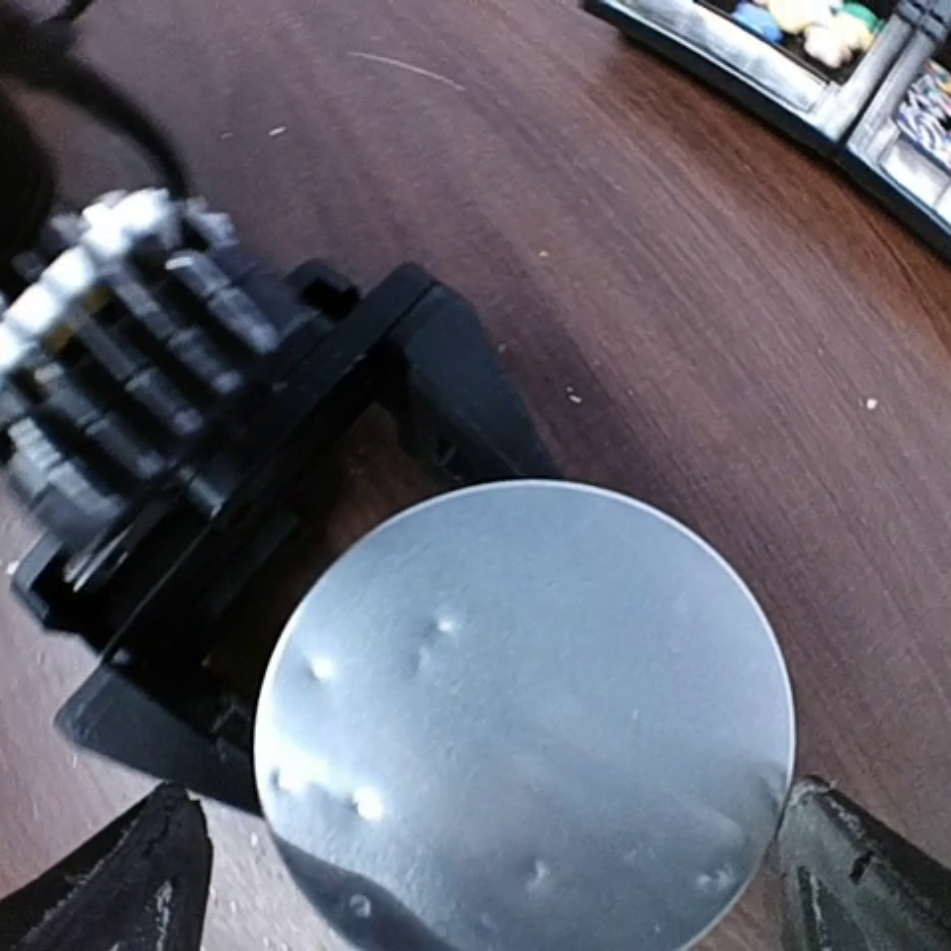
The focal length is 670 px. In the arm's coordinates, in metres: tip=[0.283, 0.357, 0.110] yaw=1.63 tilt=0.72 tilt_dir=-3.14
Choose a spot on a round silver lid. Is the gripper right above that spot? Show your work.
Round silver lid: at (524, 738)
Where the gripper would land: (490, 831)
Gap right in the picture ≈ 0.005 m
Gap up in the picture ≈ 0.015 m
Picture right, in the arm's axes = (cos(yaw), sin(yaw)) = (cos(1.63), sin(1.63)) = (-0.059, 0.998)
Picture up, in the arm's axes = (-sin(yaw), cos(yaw)) = (-0.998, -0.059)
Move = gap right × picture right + gap up × picture up = 0.005 × (-0.059, 0.998) + 0.015 × (-0.998, -0.059) = (-0.015, 0.004) m
Goal = tip + move = (0.283, 0.357) + (-0.015, 0.004) = (0.268, 0.361) m
Length of the move = √((-0.015)² + 0.004²) = 0.016 m
Lined up (within 0.02 m)? 0.016 < 0.02, so yes
